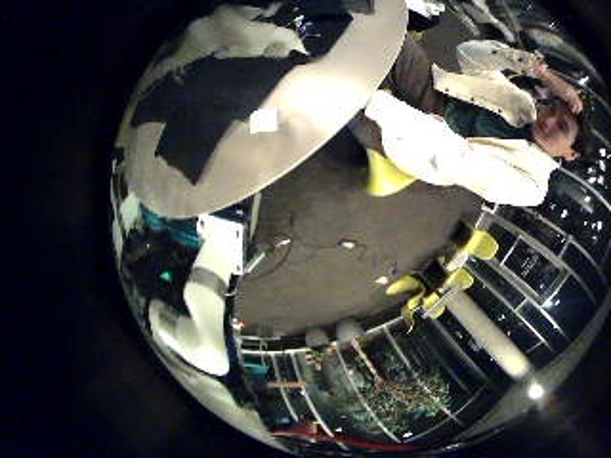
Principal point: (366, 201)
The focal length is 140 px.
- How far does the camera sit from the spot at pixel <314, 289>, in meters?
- 1.502 m.
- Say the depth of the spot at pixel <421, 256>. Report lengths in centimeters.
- 218.6 cm.
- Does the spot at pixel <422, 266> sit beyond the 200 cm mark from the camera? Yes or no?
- yes
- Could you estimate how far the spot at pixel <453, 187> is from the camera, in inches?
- It's 68.8 in away.
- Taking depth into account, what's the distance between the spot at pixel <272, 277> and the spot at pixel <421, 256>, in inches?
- It comes to 83.4 in.
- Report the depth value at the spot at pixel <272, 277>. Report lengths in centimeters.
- It's about 119.4 cm away.
